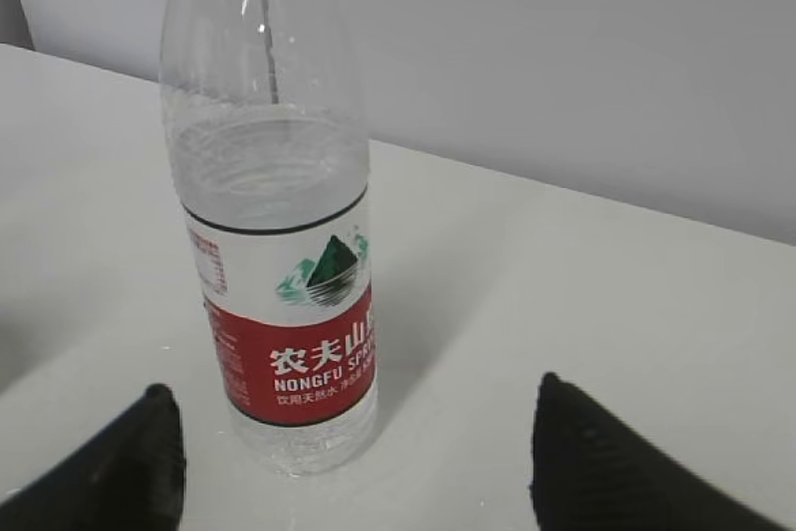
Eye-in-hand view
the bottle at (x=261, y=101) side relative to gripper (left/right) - Left.
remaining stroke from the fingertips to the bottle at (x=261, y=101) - 94 mm.
